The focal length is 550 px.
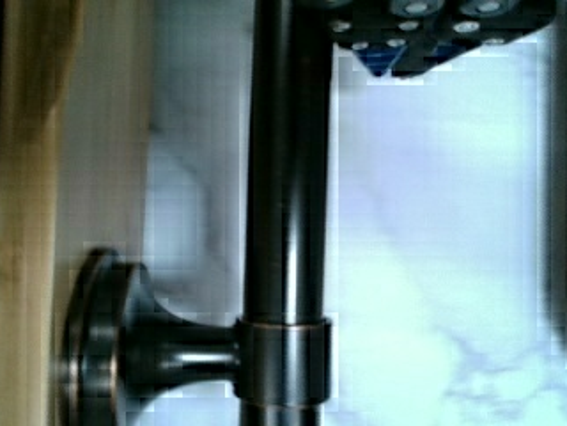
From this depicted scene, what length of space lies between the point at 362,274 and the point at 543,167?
0.293 feet

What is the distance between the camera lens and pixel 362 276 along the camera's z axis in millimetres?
228

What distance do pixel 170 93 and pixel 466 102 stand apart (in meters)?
0.124

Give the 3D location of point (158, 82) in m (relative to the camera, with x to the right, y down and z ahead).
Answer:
(-0.051, -0.053, 0.224)

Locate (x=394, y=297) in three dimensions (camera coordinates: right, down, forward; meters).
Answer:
(0.046, 0.035, 0.228)

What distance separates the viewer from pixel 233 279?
22.3 cm

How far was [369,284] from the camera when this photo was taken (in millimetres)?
228

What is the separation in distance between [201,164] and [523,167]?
13.6 centimetres

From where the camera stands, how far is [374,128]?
0.230 meters

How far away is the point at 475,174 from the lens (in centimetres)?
23.2

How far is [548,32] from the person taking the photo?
234mm

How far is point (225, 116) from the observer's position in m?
0.225

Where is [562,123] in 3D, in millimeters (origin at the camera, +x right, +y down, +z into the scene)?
(117, -38, 230)

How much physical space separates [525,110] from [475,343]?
0.100m

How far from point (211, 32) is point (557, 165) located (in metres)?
0.155

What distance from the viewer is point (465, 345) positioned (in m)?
0.229

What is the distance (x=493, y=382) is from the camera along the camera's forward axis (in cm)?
22.9

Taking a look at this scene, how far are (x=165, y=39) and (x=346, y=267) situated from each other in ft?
0.393
